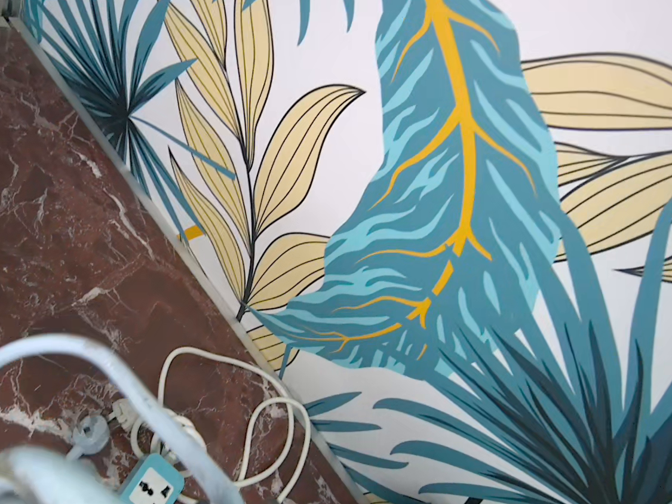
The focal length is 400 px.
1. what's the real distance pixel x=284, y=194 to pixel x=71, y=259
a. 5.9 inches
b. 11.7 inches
b.
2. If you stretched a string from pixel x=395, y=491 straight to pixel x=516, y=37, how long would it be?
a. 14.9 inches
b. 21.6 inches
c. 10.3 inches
b.
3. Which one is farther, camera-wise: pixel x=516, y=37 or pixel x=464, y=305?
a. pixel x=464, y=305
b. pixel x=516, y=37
a.
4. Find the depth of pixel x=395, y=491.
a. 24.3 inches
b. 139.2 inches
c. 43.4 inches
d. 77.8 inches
a.
